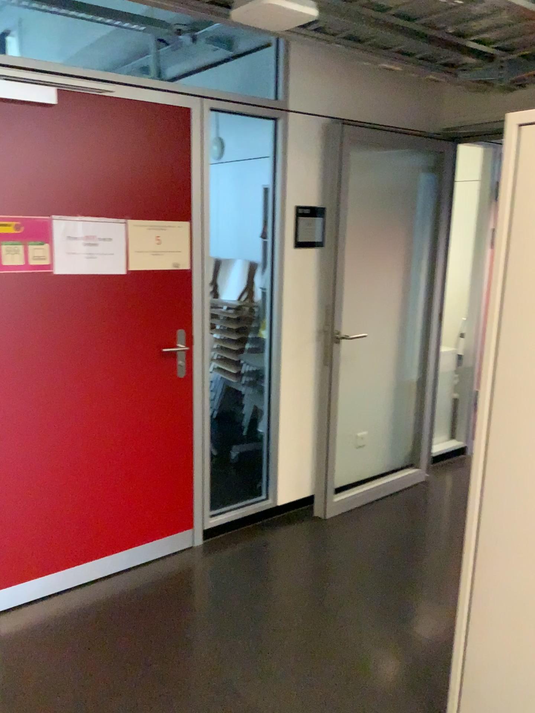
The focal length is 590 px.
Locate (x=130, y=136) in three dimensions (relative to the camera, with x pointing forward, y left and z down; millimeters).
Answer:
(2434, 554, -869)

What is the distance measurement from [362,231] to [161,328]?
1.29 m

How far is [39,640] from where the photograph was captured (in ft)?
7.56

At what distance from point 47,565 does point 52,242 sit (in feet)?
4.52

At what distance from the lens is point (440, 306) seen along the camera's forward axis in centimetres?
369

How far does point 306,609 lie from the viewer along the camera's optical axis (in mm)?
2525

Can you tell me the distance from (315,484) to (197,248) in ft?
4.92

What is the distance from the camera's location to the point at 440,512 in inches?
135

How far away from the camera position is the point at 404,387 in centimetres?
374

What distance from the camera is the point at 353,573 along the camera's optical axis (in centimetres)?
280

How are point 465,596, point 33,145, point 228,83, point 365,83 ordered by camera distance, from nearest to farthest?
point 465,596 → point 33,145 → point 365,83 → point 228,83

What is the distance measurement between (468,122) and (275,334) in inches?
67.4

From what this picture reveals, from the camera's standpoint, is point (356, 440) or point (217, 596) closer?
point (217, 596)

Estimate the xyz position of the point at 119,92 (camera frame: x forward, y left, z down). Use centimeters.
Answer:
(235, 58, -102)

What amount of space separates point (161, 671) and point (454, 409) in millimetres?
2774

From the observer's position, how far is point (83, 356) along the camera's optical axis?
8.16 feet

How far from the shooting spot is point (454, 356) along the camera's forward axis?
159 inches

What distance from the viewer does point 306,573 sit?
2787 millimetres

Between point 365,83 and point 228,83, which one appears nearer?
point 365,83

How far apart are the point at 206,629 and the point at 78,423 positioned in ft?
3.27

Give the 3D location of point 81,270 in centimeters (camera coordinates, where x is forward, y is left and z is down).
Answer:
(241, 75, -32)

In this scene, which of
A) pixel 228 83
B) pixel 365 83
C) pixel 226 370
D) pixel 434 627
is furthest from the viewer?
pixel 228 83

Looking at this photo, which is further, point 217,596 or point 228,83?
point 228,83
